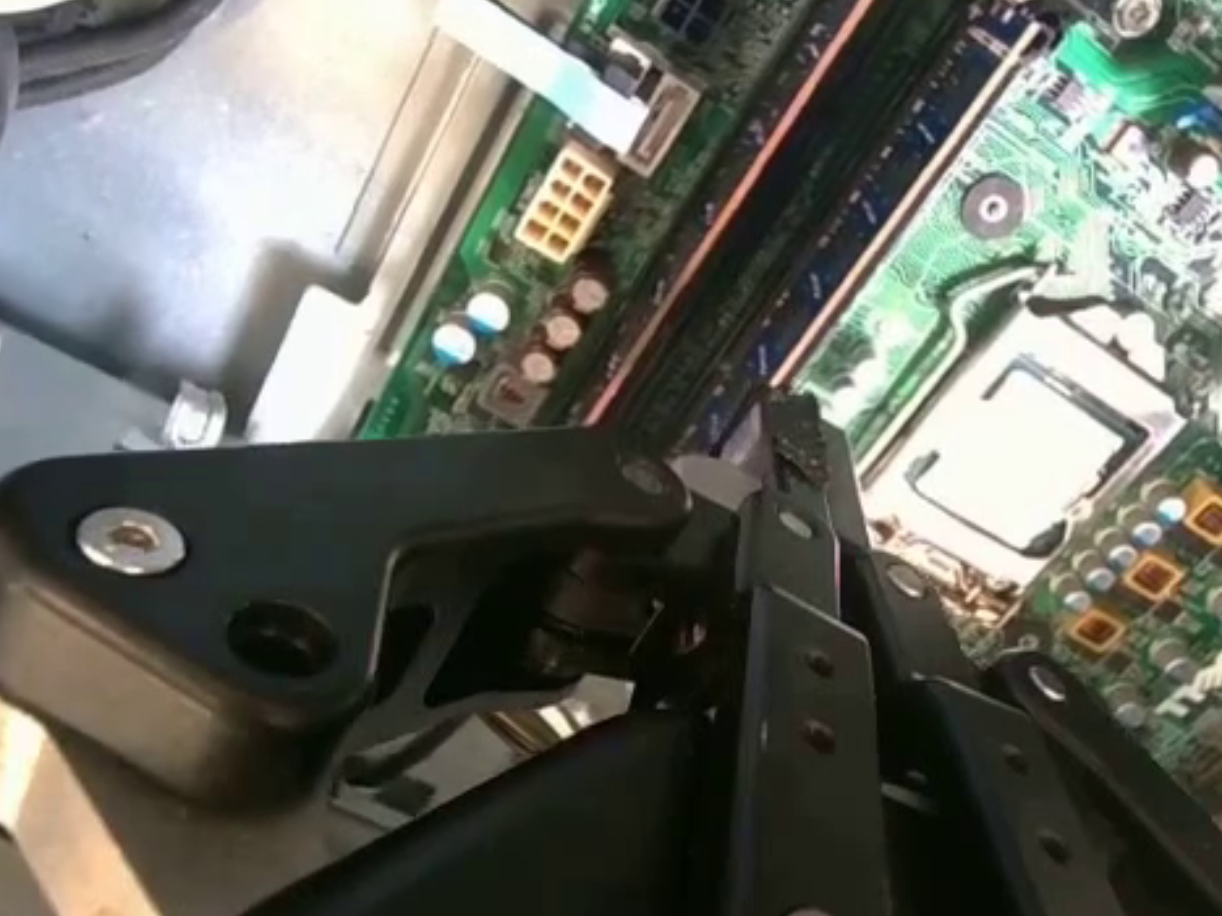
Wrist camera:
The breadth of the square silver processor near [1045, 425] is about 55 millimeters.
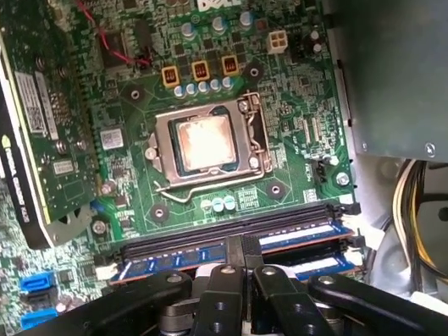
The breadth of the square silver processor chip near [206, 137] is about 33 millimeters.
